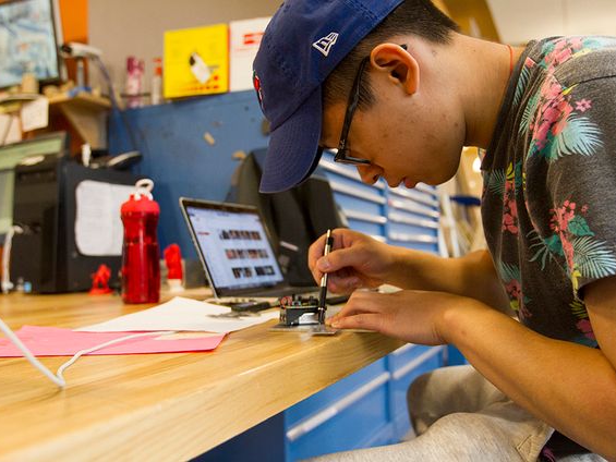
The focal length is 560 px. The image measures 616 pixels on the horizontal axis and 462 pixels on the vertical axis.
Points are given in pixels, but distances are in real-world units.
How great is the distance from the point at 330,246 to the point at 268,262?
1.23 ft

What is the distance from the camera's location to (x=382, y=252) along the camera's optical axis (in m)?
0.96

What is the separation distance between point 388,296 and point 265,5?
1.71 metres

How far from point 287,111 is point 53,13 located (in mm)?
1673

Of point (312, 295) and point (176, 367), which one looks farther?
point (312, 295)

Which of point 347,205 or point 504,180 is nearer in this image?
point 504,180

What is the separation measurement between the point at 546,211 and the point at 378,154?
0.23 meters

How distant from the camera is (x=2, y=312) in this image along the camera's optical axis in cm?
106

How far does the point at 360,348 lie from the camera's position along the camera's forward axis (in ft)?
2.24

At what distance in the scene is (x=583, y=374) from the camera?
50cm

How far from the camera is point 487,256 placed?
3.40 feet

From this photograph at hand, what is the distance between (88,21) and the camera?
208cm

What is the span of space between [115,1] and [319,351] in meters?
1.97

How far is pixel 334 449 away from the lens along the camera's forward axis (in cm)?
137

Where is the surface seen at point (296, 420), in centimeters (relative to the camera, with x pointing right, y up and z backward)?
(-2, -38, -112)

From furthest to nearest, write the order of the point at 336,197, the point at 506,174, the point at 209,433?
the point at 336,197, the point at 506,174, the point at 209,433

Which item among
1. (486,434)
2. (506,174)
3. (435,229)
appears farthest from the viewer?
(435,229)

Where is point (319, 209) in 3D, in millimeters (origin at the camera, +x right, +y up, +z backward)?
(35, 62, -1636)

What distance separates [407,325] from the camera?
2.26 feet

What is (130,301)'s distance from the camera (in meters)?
1.14

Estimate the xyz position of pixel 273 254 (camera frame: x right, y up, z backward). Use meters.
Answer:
(-0.08, -0.06, -1.32)

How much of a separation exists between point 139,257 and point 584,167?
0.89 metres

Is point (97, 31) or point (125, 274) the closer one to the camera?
point (125, 274)
